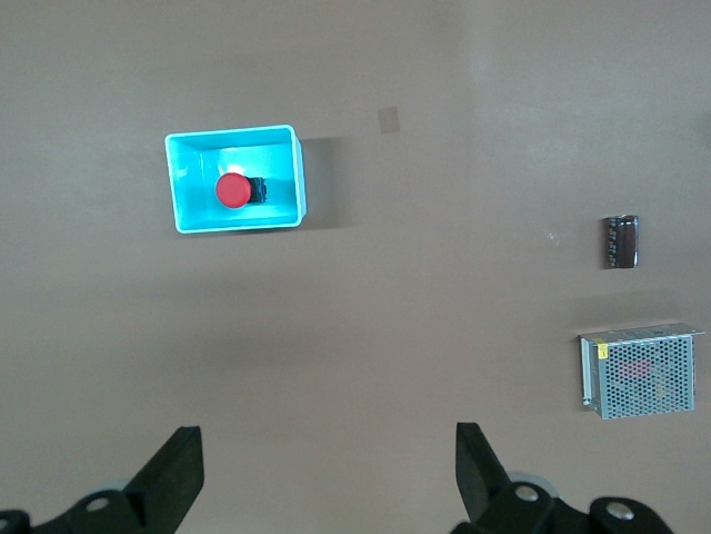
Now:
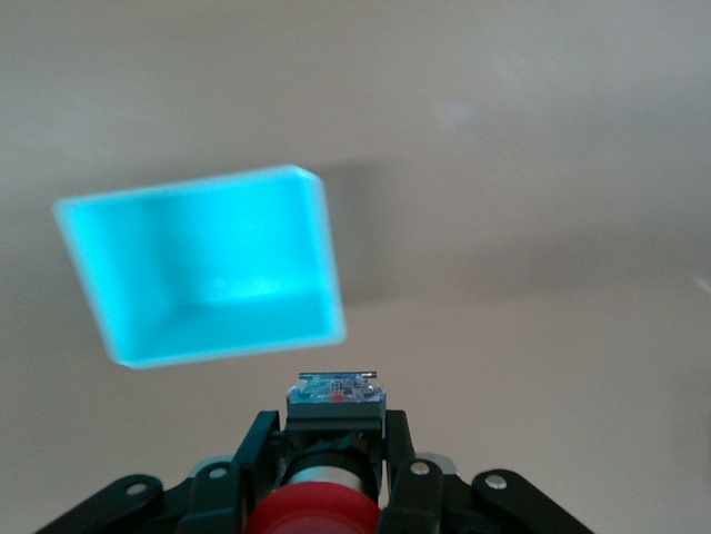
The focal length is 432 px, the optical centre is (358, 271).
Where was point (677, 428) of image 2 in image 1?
[544, 346]
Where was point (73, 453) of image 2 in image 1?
[134, 317]
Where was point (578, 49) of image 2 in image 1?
[459, 84]
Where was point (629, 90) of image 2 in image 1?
[491, 108]
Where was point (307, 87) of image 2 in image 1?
[305, 95]
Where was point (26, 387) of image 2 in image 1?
[115, 266]
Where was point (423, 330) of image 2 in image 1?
[366, 251]
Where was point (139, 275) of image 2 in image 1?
[197, 193]
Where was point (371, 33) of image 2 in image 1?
[342, 69]
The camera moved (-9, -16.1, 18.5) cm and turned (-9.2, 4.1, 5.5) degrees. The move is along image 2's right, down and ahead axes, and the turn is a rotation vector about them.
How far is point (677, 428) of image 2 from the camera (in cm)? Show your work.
In image 1: (544, 346)
Lens distortion: small
Corrected for the turn = (544, 346) rotated by (9.2, -4.1, -5.5) degrees = (509, 259)
Disparity in y = 259 - 428 = -169 px
Pixels from centre = 259 - 271 = -12 px
Depth = (focal length * move down - pixels from centre * move ahead) / disparity = (432 * (-16.1) - (-12) * 18.5) / (-169) = (-6955.2 - (-222)) / (-169) = -6733.2 / (-169) = 39.8 cm
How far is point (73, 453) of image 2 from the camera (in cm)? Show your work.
In image 1: (134, 317)
Lens distortion: small
Corrected for the turn = (134, 317) rotated by (9.2, -4.1, -5.5) degrees = (98, 271)
Disparity in y = 271 - 453 = -182 px
Pixels from centre = 271 - 271 = 0 px
Depth = (focal length * move down - pixels from centre * move ahead) / disparity = (432 * (-16.1) - 0 * 18.5) / (-182) = (-6955.2 - 0) / (-182) = -6955.2 / (-182) = 38.2 cm
